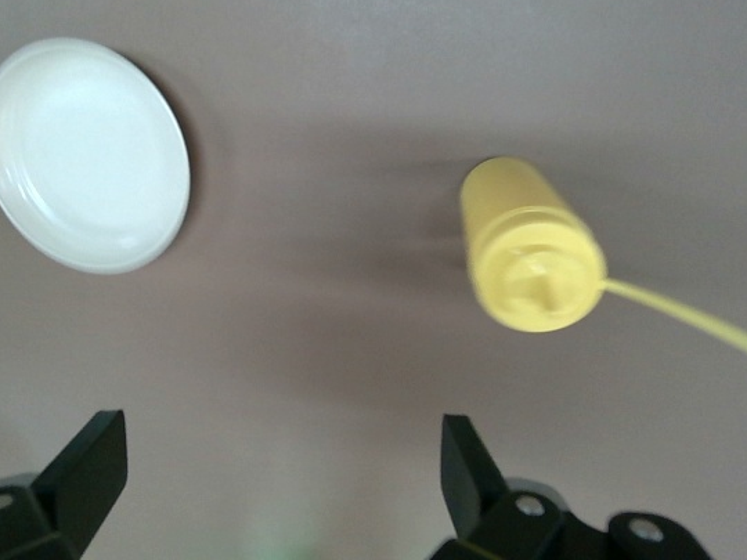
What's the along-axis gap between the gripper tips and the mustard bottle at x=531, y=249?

0.103 metres.

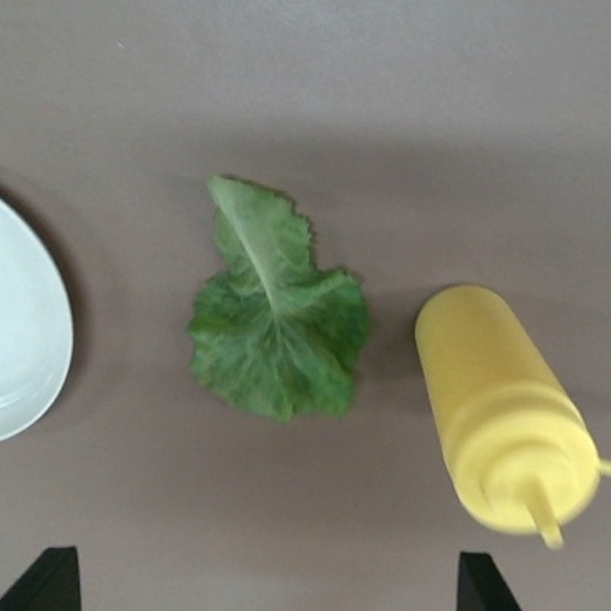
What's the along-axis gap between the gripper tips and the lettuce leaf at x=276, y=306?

0.249 metres.

